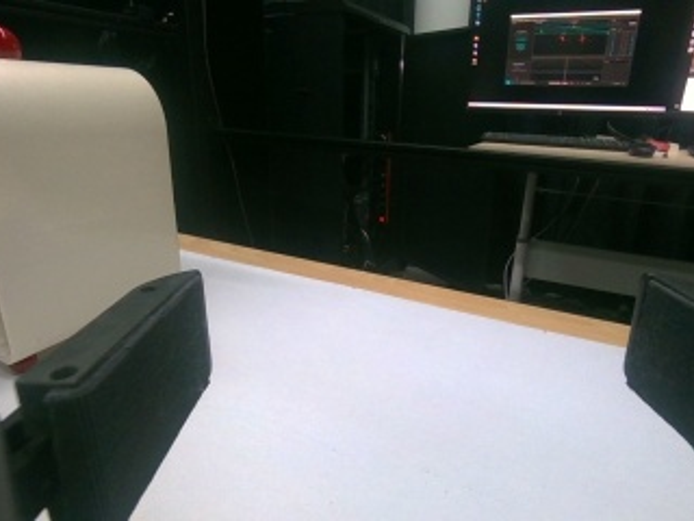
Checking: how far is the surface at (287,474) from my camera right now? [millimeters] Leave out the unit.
258
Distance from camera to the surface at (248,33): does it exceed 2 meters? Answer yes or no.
no
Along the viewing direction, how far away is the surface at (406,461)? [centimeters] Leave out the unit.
26.9
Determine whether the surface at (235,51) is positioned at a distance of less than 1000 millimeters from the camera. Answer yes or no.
no
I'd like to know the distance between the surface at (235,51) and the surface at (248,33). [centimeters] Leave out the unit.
7.2
